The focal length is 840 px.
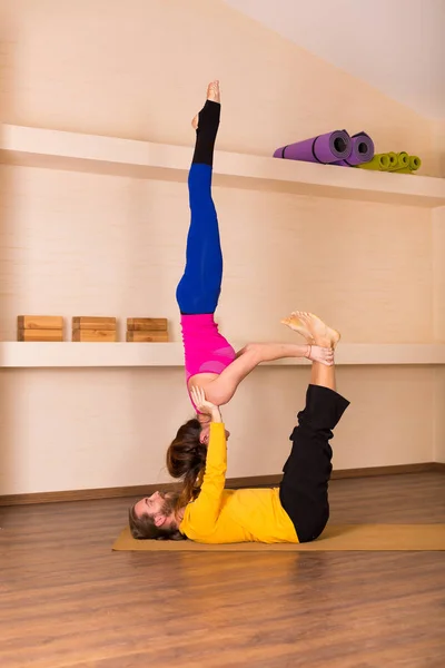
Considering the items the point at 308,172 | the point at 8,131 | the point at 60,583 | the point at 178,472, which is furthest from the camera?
the point at 308,172

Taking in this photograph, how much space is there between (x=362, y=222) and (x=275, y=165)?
104 cm

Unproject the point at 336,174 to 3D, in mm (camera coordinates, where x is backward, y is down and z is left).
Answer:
(-5379, -1023, -731)

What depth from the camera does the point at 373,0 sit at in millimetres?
5066

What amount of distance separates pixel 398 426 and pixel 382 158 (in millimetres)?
1907

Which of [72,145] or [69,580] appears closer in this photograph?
[69,580]

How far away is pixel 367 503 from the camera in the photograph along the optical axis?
15.4 feet

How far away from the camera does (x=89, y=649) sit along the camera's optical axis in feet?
7.68

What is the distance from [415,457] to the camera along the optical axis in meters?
6.11

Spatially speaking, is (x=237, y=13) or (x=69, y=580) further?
(x=237, y=13)

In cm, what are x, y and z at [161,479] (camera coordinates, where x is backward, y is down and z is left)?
(-511, 88, 37)

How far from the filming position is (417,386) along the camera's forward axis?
6.13 m

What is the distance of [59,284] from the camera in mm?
4855

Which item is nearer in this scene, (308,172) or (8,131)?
(8,131)

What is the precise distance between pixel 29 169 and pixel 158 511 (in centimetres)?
223

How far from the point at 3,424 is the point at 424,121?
3742mm

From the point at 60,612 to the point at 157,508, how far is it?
0.99 m

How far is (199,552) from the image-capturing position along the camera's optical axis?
11.5ft

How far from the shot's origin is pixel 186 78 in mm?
5270

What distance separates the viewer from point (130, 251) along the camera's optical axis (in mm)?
5066

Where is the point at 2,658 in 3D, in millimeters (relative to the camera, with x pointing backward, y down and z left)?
(-2281, 882, 597)

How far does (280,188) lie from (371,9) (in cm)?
121

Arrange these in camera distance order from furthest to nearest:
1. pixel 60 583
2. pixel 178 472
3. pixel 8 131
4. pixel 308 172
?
1. pixel 308 172
2. pixel 8 131
3. pixel 178 472
4. pixel 60 583
